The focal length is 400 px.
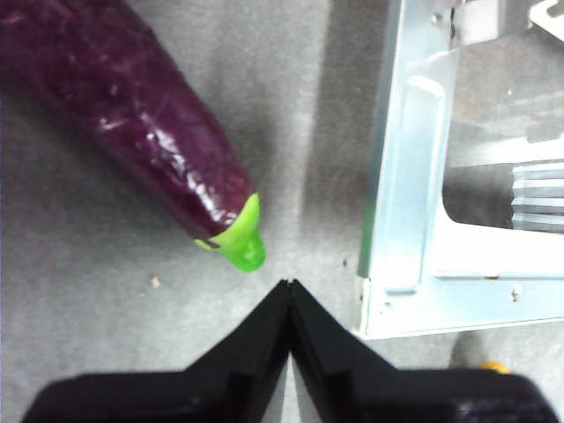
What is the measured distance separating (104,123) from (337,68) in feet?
0.344

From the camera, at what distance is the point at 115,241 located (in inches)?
5.35

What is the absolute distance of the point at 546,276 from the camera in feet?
0.587

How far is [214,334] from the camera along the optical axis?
0.158 metres

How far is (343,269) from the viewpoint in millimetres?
187

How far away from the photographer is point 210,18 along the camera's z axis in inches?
5.61

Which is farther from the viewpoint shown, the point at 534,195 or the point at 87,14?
the point at 534,195

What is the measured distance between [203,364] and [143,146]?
0.060 m

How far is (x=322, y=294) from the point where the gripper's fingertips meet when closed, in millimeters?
62

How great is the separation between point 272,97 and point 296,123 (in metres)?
0.015

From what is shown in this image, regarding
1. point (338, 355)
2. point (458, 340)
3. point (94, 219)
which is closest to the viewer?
point (338, 355)

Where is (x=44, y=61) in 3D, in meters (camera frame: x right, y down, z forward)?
(-0.056, -0.035, 0.093)

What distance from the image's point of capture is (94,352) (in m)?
0.136

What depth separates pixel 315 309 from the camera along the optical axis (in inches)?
4.17

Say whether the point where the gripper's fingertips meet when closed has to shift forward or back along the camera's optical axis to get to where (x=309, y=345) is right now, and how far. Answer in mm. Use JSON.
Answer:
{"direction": "back", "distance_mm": 35}

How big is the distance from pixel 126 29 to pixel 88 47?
1.1 cm

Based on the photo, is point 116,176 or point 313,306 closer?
point 313,306

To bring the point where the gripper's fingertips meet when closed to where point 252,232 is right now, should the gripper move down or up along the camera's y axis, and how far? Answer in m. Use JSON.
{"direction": "up", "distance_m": 0.023}

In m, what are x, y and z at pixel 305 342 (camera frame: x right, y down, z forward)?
(0.004, 0.029, 0.090)

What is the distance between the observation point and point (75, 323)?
0.132m

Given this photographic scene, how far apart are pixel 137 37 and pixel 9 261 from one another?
0.254 ft

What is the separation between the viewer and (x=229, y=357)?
0.083m

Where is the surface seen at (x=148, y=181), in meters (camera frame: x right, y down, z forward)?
(-0.041, -0.009, 0.116)

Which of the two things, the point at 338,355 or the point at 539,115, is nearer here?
the point at 338,355

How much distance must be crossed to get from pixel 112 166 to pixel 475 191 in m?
0.191

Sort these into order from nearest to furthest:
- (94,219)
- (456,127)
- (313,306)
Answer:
(313,306)
(94,219)
(456,127)

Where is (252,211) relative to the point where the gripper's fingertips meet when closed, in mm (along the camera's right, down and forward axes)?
(-13, -30, 9)
